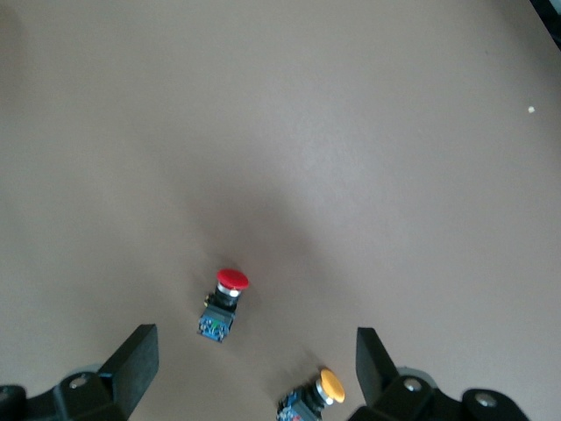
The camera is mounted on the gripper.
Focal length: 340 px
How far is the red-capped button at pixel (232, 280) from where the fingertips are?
approx. 22.8 centimeters
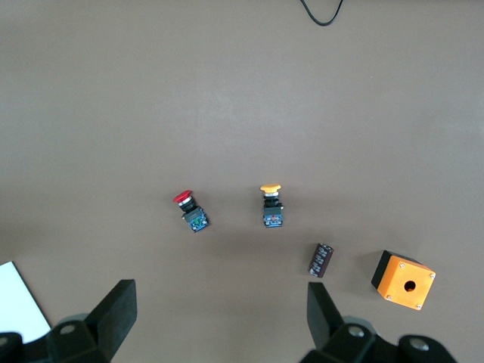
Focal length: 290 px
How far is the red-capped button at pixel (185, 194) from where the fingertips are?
approx. 40.9 centimeters
